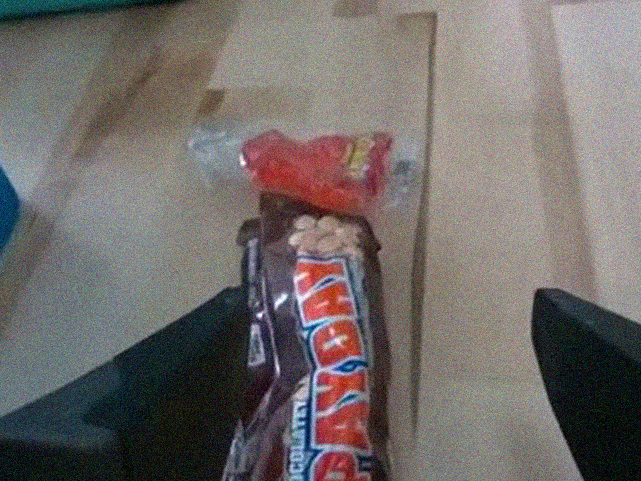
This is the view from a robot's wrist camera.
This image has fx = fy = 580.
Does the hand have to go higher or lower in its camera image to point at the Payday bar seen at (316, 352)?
Down

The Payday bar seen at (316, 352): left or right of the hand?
Left

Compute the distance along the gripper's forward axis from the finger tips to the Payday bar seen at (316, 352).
0.008 m

